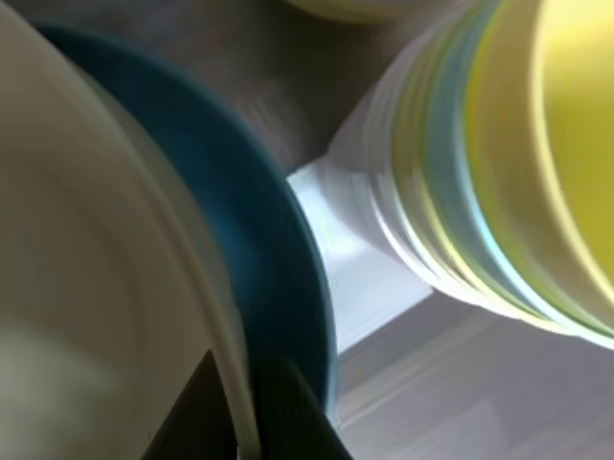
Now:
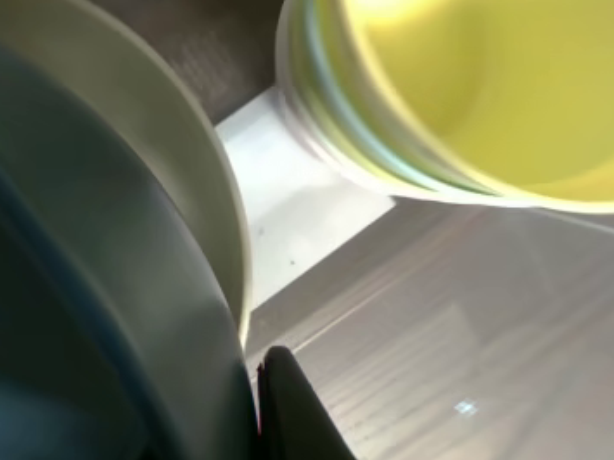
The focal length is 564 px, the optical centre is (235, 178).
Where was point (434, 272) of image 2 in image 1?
[469, 358]
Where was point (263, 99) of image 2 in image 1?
[312, 171]
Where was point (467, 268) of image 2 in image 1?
[502, 357]
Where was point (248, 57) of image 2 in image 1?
[295, 126]
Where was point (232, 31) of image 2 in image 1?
[280, 97]
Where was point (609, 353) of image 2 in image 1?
out of view
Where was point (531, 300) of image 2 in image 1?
[564, 393]
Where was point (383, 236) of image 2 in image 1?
[419, 317]
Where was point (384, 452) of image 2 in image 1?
out of view
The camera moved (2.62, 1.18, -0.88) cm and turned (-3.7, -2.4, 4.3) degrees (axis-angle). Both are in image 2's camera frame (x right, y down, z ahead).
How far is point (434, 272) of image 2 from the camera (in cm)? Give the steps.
Match in image 1: (469, 358)
Lens distortion: small
With the camera's turn undone = (469, 358) rotated by (3.7, 2.4, -4.3) degrees = (504, 303)
Disparity in x = 504 - 434 = 70 px
Pixels from centre = 504 - 235 = 269 px
Depth = (focal length · move right - pixels from centre · move ahead) / disparity = (564 · 2.62 - 269 · (-0.88)) / 70 = (1477.68 - (-236.72)) / 70 = 1714.4 / 70 = 24.5 cm
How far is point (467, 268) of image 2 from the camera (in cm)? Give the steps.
Match in image 1: (502, 357)
Lens distortion: small
With the camera's turn undone = (502, 357) rotated by (3.7, 2.4, -4.3) degrees = (538, 300)
Disparity in x = 538 - 467 = 71 px
Pixels from centre = 538 - 235 = 303 px
Depth = (focal length · move right - pixels from centre · move ahead) / disparity = (564 · 2.62 - 303 · (-0.88)) / 71 = (1477.68 - (-266.64)) / 71 = 1744.32 / 71 = 24.6 cm
